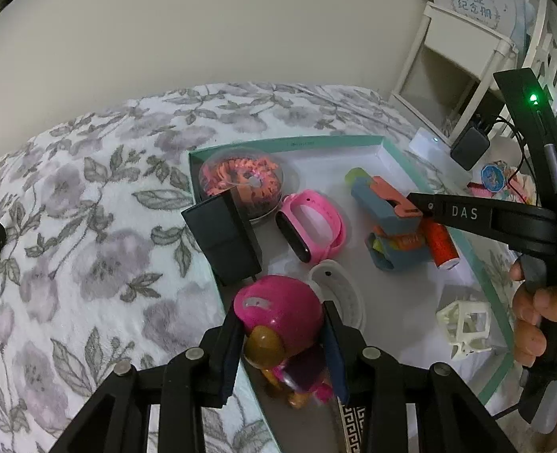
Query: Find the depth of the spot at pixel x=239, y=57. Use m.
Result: Somewhere near 0.339 m.
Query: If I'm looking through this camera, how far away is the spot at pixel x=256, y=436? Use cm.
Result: It's roughly 10.7 cm from the lens.
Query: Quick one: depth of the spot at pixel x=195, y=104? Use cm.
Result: Roughly 30.2 cm from the viewpoint.
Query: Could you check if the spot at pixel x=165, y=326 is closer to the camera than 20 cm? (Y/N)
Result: Y
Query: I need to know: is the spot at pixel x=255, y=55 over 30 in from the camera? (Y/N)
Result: N
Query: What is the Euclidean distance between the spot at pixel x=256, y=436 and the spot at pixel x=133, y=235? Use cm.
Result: About 17.4 cm.
